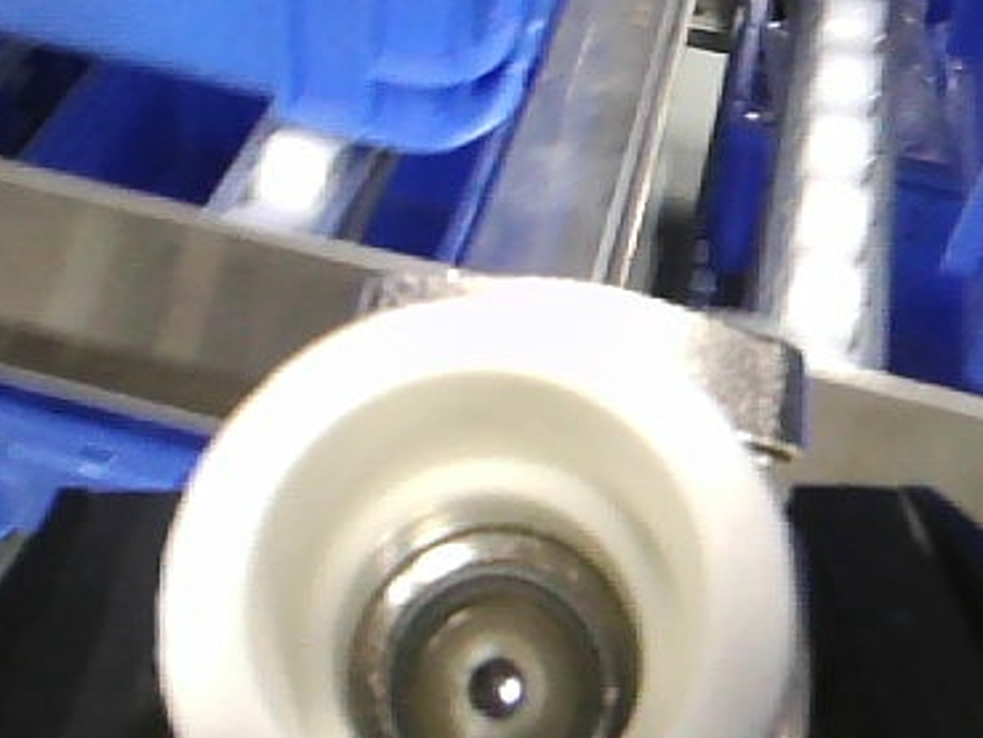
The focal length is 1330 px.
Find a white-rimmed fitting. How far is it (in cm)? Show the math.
Position in the image: (281, 510)
Edges: (161, 591), (797, 591)
Apparent size = 797 − 161 = 636 px
Real size ≈ 4.2 cm
Distance = focal length × real size / apparent size = 1330 × 4.2 / 636 = 8.8 cm
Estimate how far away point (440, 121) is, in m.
0.409
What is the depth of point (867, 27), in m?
0.480
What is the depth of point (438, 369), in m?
0.096
